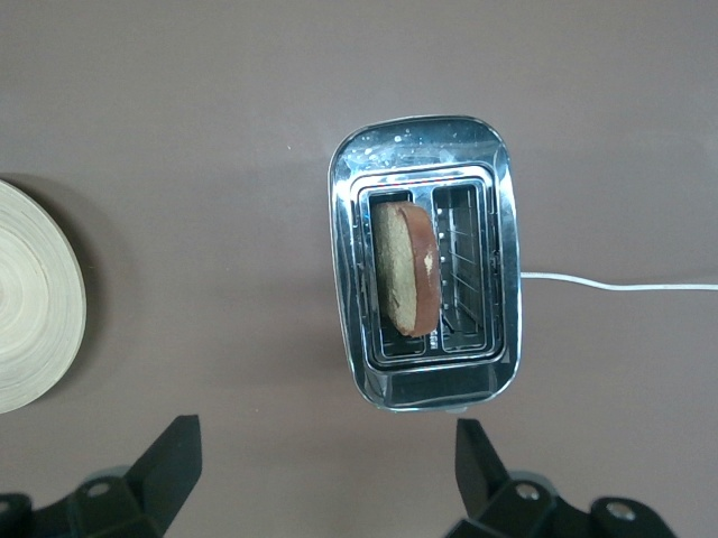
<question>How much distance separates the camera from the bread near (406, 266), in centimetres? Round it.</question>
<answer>around 33 centimetres</answer>
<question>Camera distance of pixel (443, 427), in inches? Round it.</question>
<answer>around 23 inches</answer>
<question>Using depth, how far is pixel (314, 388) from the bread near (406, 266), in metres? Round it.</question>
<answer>around 0.30 metres</answer>
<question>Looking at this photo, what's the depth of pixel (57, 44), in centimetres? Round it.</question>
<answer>around 51 centimetres</answer>
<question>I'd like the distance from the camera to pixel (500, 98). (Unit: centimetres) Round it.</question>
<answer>around 52 centimetres</answer>
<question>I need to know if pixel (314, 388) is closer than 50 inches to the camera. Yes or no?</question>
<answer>yes</answer>
